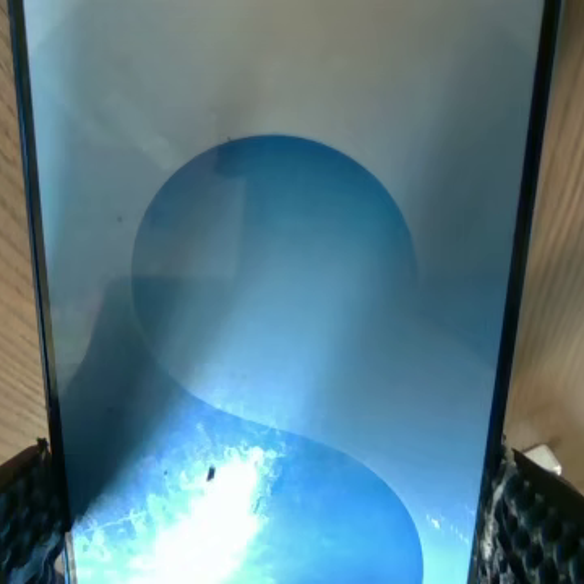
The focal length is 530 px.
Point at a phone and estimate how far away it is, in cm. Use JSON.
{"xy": [281, 146], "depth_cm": 7.3}
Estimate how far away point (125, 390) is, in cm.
8.5
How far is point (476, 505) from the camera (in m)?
0.089
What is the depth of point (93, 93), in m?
0.074
